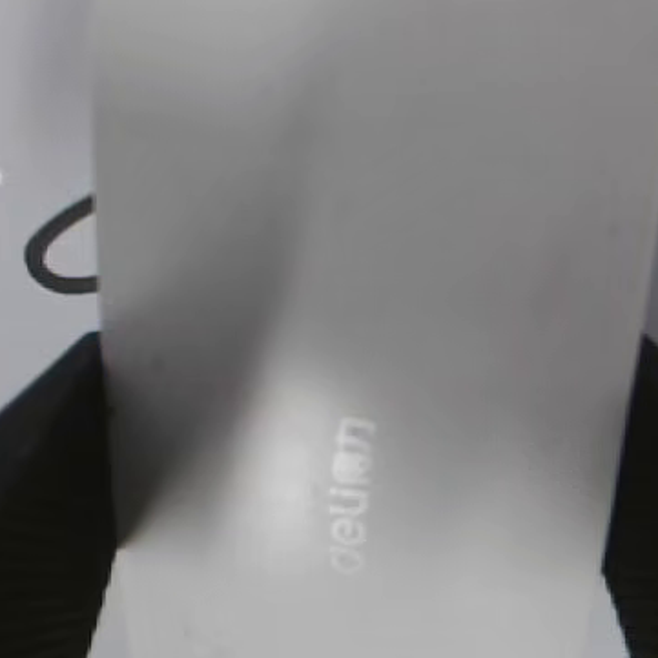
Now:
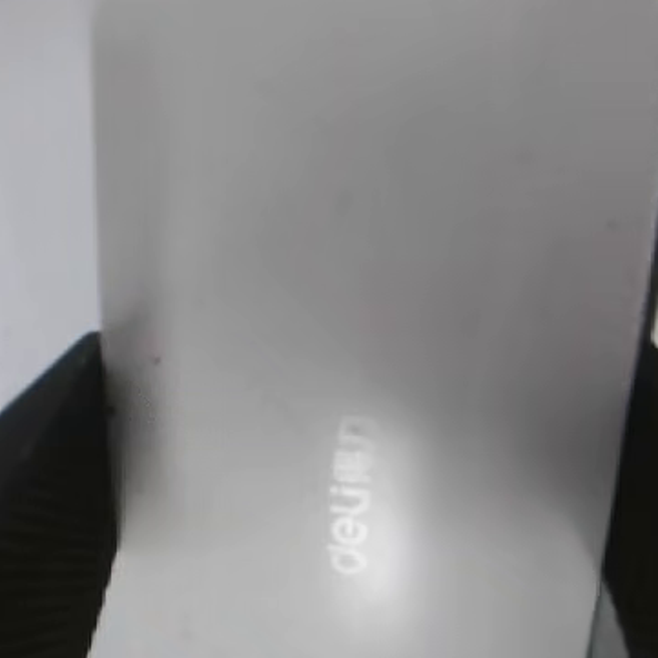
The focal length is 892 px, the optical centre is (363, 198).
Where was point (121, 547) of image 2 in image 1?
moved
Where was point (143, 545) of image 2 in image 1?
moved
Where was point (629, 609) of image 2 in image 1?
on the gripper
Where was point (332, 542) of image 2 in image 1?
moved
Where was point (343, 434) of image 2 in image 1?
moved
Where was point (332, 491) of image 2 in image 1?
moved
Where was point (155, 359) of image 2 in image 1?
moved
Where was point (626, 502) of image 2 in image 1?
on the gripper
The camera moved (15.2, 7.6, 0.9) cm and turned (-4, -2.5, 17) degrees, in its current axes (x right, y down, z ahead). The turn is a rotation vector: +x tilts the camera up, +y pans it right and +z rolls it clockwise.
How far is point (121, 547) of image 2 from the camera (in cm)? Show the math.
Same point in image 1: it moved, so can't triangulate
Estimated depth ≈ 11.1 cm
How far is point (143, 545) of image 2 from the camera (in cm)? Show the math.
Same point in image 1: it moved, so can't triangulate
Estimated depth ≈ 11.0 cm
